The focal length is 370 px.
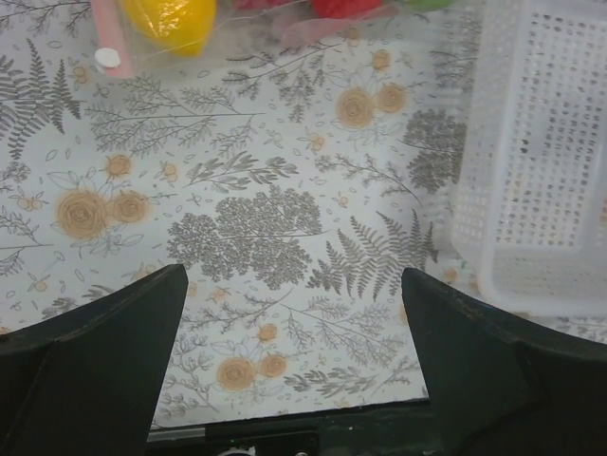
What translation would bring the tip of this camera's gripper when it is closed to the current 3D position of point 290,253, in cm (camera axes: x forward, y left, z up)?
(23.7, 0.4, -0.4)

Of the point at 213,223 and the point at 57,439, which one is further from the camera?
the point at 213,223

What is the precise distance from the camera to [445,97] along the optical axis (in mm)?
395

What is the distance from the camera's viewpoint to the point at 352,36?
363 millimetres

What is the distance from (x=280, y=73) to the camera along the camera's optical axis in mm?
354

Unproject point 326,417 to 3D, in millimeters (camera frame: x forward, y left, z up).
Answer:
(432, -36, -217)

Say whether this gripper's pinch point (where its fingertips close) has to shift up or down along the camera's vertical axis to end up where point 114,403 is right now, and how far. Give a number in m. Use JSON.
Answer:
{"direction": "down", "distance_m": 0.026}

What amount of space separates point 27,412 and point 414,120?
1.310 ft

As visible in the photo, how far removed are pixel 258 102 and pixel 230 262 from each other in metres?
0.158

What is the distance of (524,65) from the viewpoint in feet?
1.328

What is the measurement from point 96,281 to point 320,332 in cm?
23.2

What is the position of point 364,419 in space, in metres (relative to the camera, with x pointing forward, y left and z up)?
(0.443, -0.082, -0.225)

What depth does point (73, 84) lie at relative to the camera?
0.318 metres

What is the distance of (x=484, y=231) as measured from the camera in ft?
1.041

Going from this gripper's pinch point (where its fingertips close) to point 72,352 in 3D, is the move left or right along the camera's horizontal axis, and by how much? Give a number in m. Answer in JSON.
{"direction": "left", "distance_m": 0.045}

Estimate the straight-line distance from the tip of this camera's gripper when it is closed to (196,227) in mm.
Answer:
233

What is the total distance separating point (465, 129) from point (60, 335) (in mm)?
426

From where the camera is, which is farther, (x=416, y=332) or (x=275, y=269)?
(x=275, y=269)

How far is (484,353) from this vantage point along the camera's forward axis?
8.6 centimetres

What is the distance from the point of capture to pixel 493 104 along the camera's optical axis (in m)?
0.368

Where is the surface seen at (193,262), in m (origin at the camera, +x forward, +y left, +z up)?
(0.366, 0.101, -0.031)

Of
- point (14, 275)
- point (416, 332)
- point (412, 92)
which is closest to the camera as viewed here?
point (416, 332)

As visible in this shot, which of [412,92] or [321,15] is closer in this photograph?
[321,15]

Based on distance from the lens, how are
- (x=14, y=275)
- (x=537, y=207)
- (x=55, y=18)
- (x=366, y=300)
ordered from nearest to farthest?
(x=55, y=18) → (x=14, y=275) → (x=366, y=300) → (x=537, y=207)

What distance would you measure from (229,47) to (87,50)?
12.2cm

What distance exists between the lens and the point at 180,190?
0.352 metres

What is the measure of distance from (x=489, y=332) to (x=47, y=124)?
36.9 centimetres
